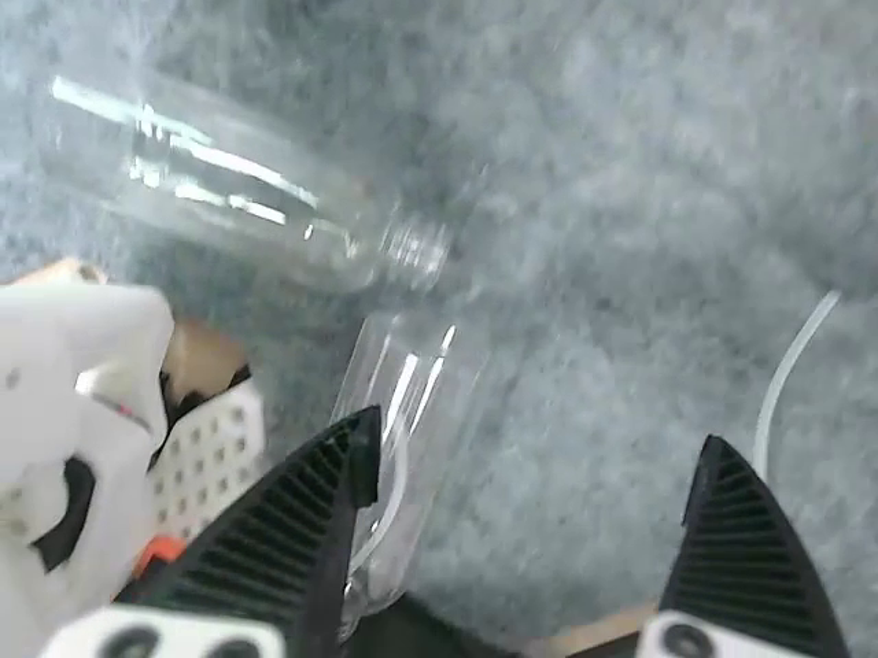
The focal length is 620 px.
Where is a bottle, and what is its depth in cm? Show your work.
Pixel: (179, 158)
Edge pixels: (40, 103), (444, 263)
Size in pixels = sqrt((444 - 40)**2 + (263 - 103)**2) = 435 px
True size ~ 14.5 cm
Distance = focal length * true size / size in pixels = 620 * 14.5 / 435 = 20.7 cm
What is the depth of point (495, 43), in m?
0.187
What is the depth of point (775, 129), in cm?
18.4
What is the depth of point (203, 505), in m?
0.207
